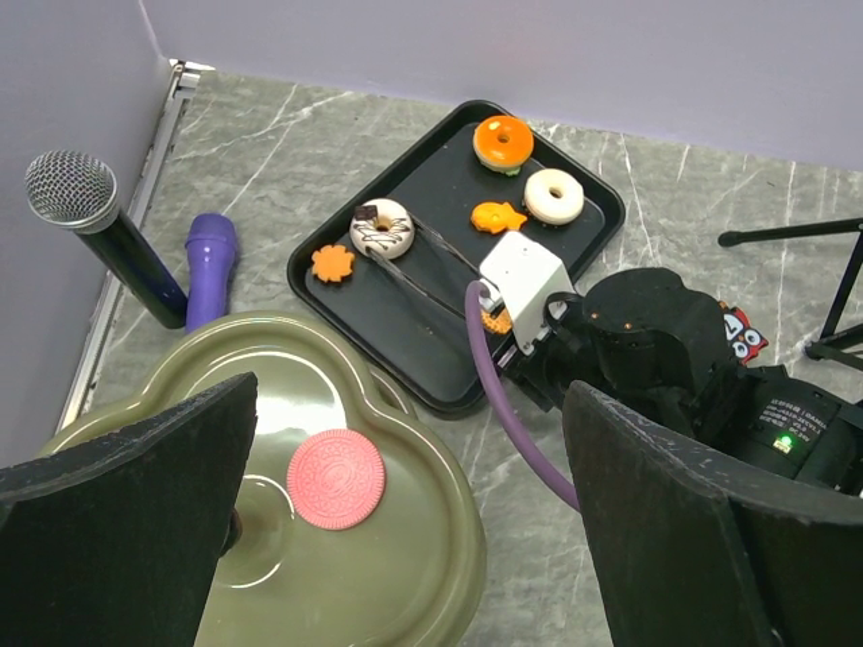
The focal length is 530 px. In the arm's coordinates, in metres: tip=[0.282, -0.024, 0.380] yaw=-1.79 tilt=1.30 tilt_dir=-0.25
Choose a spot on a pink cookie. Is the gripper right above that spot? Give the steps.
Pink cookie: at (335, 477)
Where the gripper would land: (386, 455)
Gap right in the picture: about -0.023 m
Gap up in the picture: about -0.011 m
Picture right, in the arm's axes = (cos(yaw), sin(yaw)) = (cos(-1.79), sin(-1.79)) = (-0.217, -0.976)
Picture up, in the arm's axes = (-sin(yaw), cos(yaw)) = (0.976, -0.217)
Move = gap right * picture right + gap up * picture up = -0.023 * (-0.217, -0.976) + (-0.011) * (0.976, -0.217) = (-0.006, 0.025) m
New position = tip + move = (0.282, -0.024) + (-0.006, 0.025) = (0.276, 0.001) m
Length of the move = sqrt((-0.006)^2 + 0.025^2) = 0.026 m
Lined up (within 0.02 m)? 0.026 >= 0.02, so no
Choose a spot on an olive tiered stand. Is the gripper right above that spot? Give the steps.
Olive tiered stand: at (406, 593)
Where the gripper would land: (386, 455)
Gap right in the picture: about 0.012 m
Gap up in the picture: about -0.059 m
Picture right, in the arm's axes = (cos(yaw), sin(yaw)) = (cos(-1.79), sin(-1.79)) = (-0.217, -0.976)
Picture up, in the arm's axes = (-sin(yaw), cos(yaw)) = (0.976, -0.217)
Move = gap right * picture right + gap up * picture up = 0.012 * (-0.217, -0.976) + (-0.059) * (0.976, -0.217) = (-0.060, 0.001) m
New position = tip + move = (0.282, -0.024) + (-0.060, 0.001) = (0.222, -0.023) m
Length of the move = sqrt((-0.060)^2 + 0.001^2) = 0.060 m
Lined up (within 0.02 m)? 0.060 >= 0.02, so no
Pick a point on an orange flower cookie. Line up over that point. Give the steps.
Orange flower cookie: at (333, 263)
Where the gripper would land: (386, 455)
Gap right in the picture: about -0.052 m
Gap up in the picture: about 0.235 m
Picture right, in the arm's axes = (cos(yaw), sin(yaw)) = (cos(-1.79), sin(-1.79)) = (-0.217, -0.976)
Picture up, in the arm's axes = (-sin(yaw), cos(yaw)) = (0.976, -0.217)
Move = gap right * picture right + gap up * picture up = -0.052 * (-0.217, -0.976) + 0.235 * (0.976, -0.217) = (0.241, 0.000) m
New position = tip + move = (0.282, -0.024) + (0.241, 0.000) = (0.523, -0.024) m
Length of the move = sqrt(0.241^2 + 0.000^2) = 0.241 m
Lined up before the move (within 0.02 m)? 0.241 >= 0.02, so no
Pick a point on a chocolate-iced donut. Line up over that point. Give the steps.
Chocolate-iced donut: at (384, 229)
Where the gripper would land: (386, 455)
Gap right in the picture: about -0.002 m
Gap up in the picture: about 0.272 m
Picture right, in the arm's axes = (cos(yaw), sin(yaw)) = (cos(-1.79), sin(-1.79)) = (-0.217, -0.976)
Picture up, in the arm's axes = (-sin(yaw), cos(yaw)) = (0.976, -0.217)
Move = gap right * picture right + gap up * picture up = -0.002 * (-0.217, -0.976) + 0.272 * (0.976, -0.217) = (0.266, -0.057) m
New position = tip + move = (0.282, -0.024) + (0.266, -0.057) = (0.548, -0.081) m
Length of the move = sqrt(0.266^2 + (-0.057)^2) = 0.272 m
Lined up before the move (within 0.02 m)? 0.272 >= 0.02, so no
